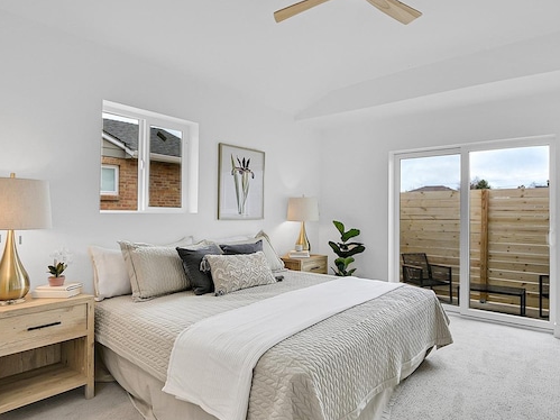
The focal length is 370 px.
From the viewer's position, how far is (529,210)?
369cm

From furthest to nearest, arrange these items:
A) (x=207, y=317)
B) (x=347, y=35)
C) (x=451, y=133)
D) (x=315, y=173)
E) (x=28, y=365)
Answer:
(x=315, y=173), (x=451, y=133), (x=347, y=35), (x=28, y=365), (x=207, y=317)

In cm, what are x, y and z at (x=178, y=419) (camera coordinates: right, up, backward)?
(-52, -110, -198)

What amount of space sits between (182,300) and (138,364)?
0.51 metres

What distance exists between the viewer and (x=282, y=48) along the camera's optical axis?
349 centimetres

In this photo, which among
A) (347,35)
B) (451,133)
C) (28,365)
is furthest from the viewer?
(451,133)

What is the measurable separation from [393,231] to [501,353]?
6.40ft

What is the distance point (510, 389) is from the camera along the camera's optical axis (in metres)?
2.37

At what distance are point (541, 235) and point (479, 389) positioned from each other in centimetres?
208

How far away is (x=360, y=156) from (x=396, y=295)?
102 inches

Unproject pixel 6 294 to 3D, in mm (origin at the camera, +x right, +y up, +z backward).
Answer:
(-1555, -485, -2251)

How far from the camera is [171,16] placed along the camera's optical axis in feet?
9.46

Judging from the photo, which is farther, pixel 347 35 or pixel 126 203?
pixel 126 203

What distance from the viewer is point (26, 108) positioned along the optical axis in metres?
2.64

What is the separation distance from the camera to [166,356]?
1.98m

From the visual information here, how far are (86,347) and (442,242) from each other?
365cm

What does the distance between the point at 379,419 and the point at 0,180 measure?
8.21ft

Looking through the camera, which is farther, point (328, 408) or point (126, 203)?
point (126, 203)

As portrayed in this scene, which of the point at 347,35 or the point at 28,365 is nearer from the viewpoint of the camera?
the point at 28,365

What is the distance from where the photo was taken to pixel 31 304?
226 cm

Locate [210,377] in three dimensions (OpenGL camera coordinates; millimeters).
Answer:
(-311, -764, -1712)

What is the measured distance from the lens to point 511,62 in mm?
3112

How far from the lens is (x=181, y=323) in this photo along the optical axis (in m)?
2.08
